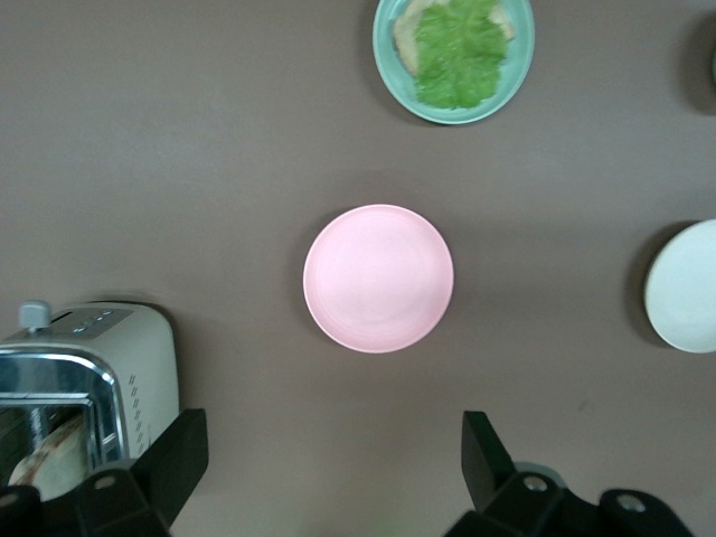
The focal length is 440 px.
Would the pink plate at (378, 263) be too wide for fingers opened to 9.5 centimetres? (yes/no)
yes
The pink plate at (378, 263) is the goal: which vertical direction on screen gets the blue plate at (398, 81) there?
down
